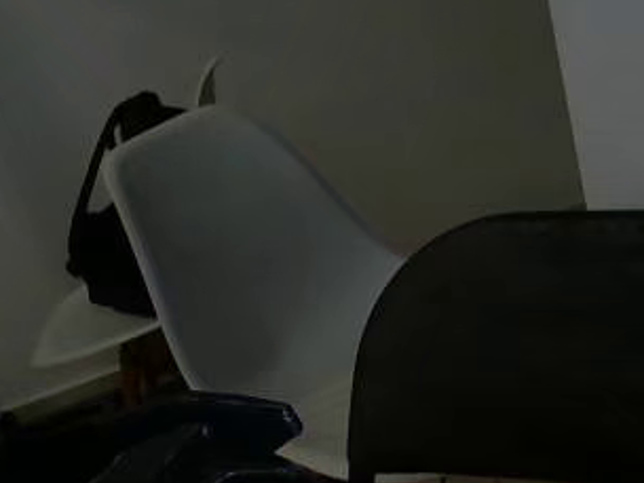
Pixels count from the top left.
| the spot at pixel <539, 399> camera range | 50.3 cm |
| estimated 3D distance, the spot at pixel <520, 372> to the spot at pixel <607, 55> | 20.4 cm |
| the spot at pixel <186, 123> camera range | 114.0 cm |
| Euclidean distance the spot at pixel <539, 399> to the spot at pixel <417, 323> | 9.7 cm |
